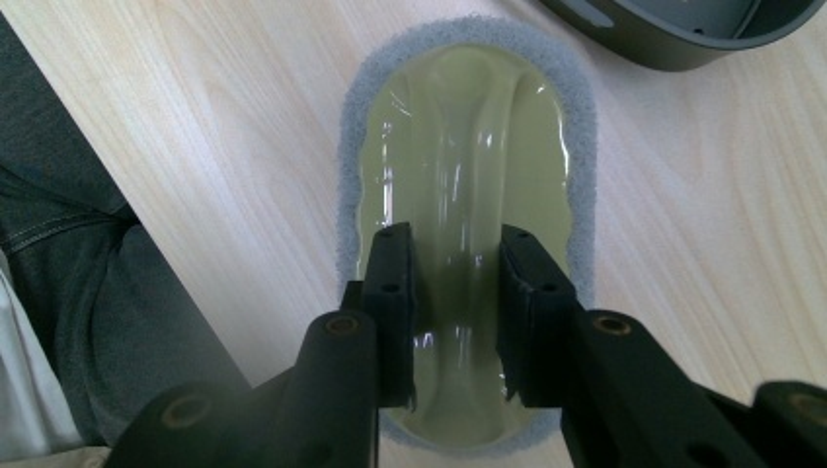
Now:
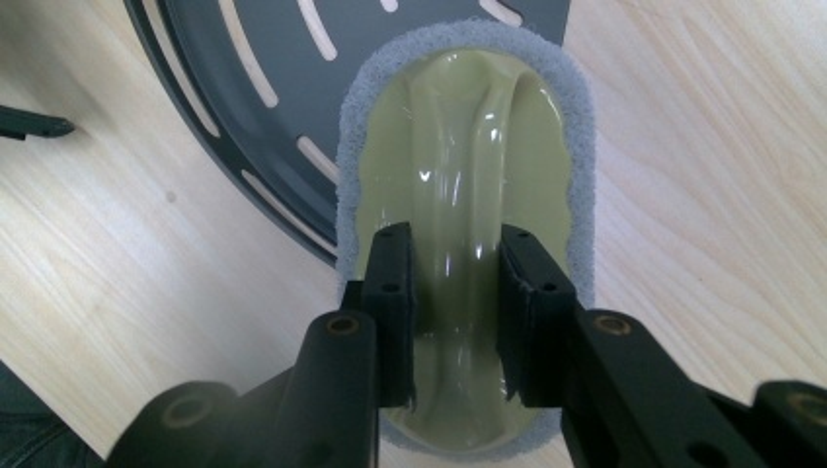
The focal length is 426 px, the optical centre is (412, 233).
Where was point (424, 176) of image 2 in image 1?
moved
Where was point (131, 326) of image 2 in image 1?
[196, 39]
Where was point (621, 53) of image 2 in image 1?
out of view
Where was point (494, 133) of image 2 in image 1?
moved
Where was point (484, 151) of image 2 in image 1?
moved
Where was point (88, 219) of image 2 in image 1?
out of view
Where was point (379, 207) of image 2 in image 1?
moved
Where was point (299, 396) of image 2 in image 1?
on the gripper
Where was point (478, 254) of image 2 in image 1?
moved
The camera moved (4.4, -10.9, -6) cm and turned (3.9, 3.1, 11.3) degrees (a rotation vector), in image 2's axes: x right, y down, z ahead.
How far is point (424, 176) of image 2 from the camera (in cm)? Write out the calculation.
Same point in image 1: it moved, so can't triangulate
Depth: about 9.3 cm
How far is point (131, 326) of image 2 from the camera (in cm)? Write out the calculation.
Same point in image 1: (196, 39)
Lens distortion: small
Without the rotation = (196, 39) rotated by (-3.9, -3.1, -11.3) degrees = (141, 115)
Parallax in y = 115 - 326 = -211 px
Pixels from centre = 115 - 233 = -118 px
Depth = (focal length * move down - pixels from centre * move ahead) / parallax = (426 * (-10.9) - (-118) * (-6)) / (-211) = (-4643.4 - 708) / (-211) = -5351.4 / (-211) = 25.4 cm
